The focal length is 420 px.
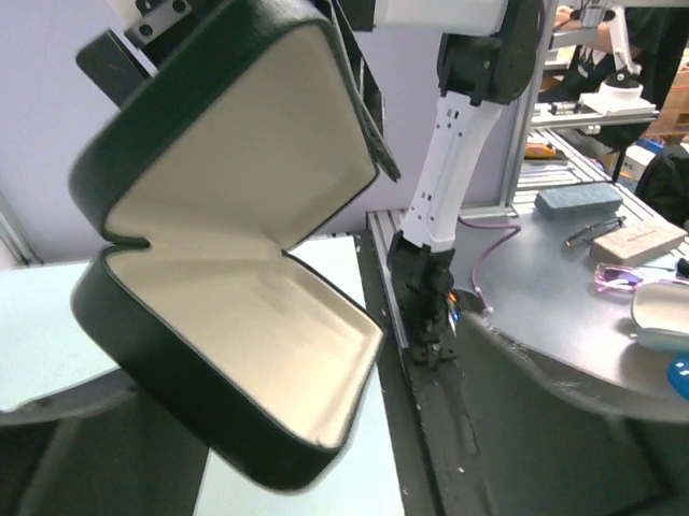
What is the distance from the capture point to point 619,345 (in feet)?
1.97

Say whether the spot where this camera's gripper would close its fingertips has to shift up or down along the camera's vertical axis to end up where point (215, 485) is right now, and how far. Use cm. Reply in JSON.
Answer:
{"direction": "down", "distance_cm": 23.9}

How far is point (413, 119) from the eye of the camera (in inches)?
31.16

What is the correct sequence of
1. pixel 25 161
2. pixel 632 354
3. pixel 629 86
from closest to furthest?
1. pixel 632 354
2. pixel 25 161
3. pixel 629 86

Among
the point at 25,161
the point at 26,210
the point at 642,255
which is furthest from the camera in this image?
the point at 26,210

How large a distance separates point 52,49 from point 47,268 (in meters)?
0.40

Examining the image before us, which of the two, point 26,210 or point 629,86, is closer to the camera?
point 26,210

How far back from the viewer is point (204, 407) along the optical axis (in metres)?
0.09

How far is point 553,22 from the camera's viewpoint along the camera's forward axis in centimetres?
70.0

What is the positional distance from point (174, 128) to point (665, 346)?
0.70 metres

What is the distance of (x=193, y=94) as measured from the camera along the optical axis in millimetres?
93

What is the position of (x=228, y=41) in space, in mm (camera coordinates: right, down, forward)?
(-26, -49, 92)

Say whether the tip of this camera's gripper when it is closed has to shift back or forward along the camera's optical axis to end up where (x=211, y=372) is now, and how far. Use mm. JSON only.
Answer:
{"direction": "back", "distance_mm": 64}

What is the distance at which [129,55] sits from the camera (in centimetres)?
19.6

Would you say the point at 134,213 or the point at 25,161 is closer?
the point at 134,213

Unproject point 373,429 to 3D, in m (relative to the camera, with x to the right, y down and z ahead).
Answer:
(0.031, 0.209, 0.522)

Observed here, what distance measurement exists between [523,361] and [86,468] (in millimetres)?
86

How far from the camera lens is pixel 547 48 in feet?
2.34

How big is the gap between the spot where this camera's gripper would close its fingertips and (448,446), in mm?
420

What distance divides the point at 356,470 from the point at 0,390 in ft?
1.69

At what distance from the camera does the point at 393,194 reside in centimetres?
89.3

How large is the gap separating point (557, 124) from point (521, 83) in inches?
36.32

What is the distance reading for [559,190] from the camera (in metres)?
0.88

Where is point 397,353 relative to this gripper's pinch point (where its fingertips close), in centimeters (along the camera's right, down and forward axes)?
(7.5, 11.7, 46.8)

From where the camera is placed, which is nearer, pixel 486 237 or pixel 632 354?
pixel 632 354

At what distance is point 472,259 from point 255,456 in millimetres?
727

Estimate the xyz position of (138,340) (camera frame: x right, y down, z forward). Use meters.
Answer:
(-0.044, 0.017, 0.088)
